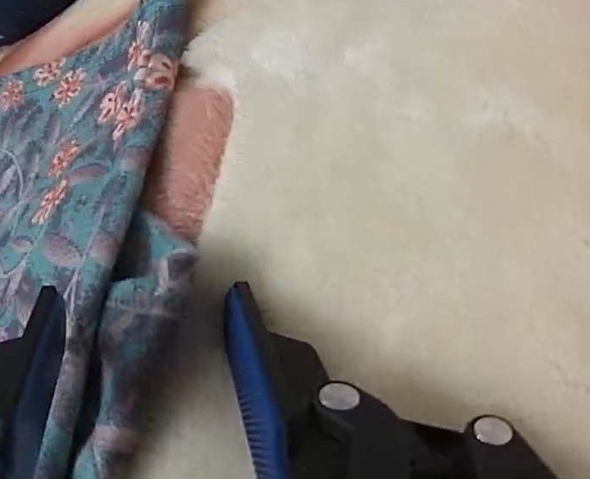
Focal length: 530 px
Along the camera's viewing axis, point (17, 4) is 281 millimetres out.
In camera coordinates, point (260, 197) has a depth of 130 millimetres.
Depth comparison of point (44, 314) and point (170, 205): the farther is point (170, 205).
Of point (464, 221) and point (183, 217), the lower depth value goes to point (464, 221).
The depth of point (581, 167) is 91 millimetres.
